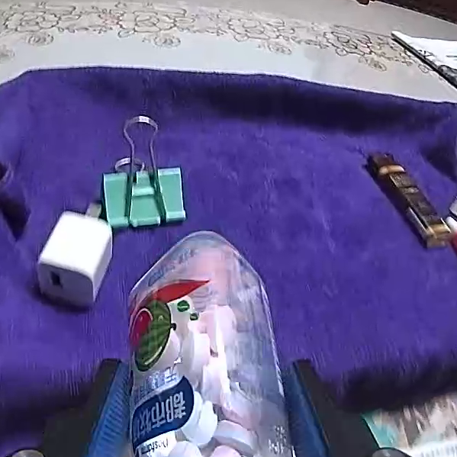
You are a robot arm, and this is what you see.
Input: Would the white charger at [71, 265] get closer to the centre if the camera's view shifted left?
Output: Yes
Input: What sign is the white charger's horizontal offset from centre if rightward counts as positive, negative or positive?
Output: Negative
